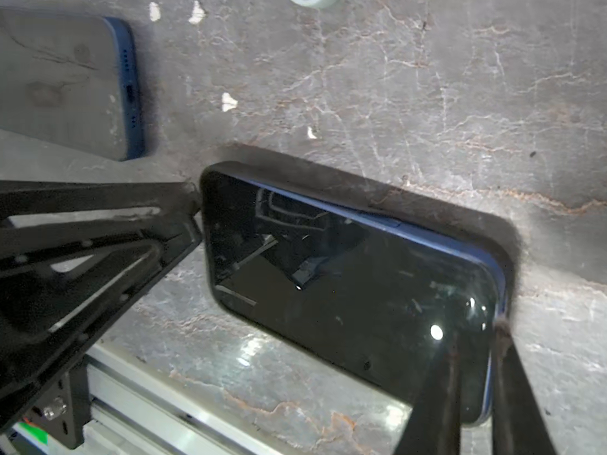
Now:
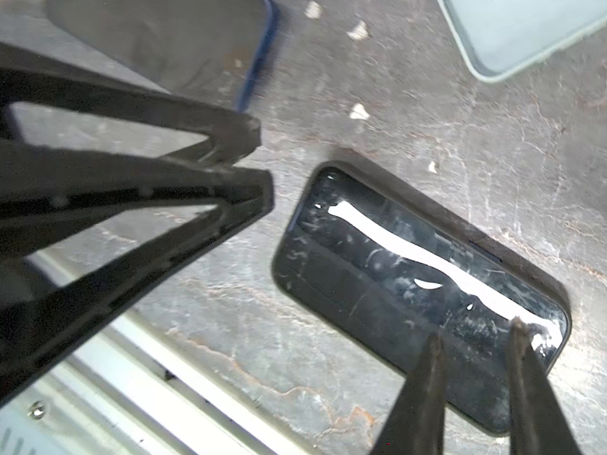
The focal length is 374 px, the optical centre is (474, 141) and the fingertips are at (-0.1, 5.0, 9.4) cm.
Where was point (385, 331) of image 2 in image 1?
[322, 333]
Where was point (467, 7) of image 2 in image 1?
out of view
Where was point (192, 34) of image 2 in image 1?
[73, 87]
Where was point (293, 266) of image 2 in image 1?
[225, 284]
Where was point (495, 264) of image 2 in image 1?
[392, 232]
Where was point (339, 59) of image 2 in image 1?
[192, 53]
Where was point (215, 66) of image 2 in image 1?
[99, 109]
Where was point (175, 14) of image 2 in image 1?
[56, 73]
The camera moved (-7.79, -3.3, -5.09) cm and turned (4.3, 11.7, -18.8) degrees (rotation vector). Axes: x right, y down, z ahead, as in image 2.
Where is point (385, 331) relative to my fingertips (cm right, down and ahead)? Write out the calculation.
In image 1: (322, 333)
Lens distortion: small
Without the rotation = (322, 333) rotated by (-4.3, -11.7, 18.8) degrees = (143, 314)
Disparity in x = 143 − 385 = -242 px
Pixels from centre = 143 − 474 = -331 px
Depth = (focal length × move right − pixels from centre × move ahead) / disparity = (374 × (-7.79) − (-331) × (-5.09)) / (-242) = (-2913.46 − 1684.79) / (-242) = -4598.25 / (-242) = 19.0 cm
Right of the camera ≈ -4.5 cm
Down from the camera ≈ 9.1 cm
From the fingertips = (right, down, depth) − fingertips = (-4.5, 9.1, 19.0) − (-0.1, 5.0, 9.4) = (-4.4, 4.1, 9.6) cm
Would closing now pinch that exact spot? no
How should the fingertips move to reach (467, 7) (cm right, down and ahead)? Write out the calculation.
In image 1: out of view, so can't triangulate
Estimated depth ≈ 19.1 cm
Right of the camera ≈ -0.4 cm
Down from the camera ≈ -6.4 cm
From the fingertips = (right, down, depth) − fingertips = (-0.4, -6.4, 19.1) − (-0.1, 5.0, 9.4) = (-0.3, -11.4, 9.7) cm
Would closing now pinch that exact spot? no
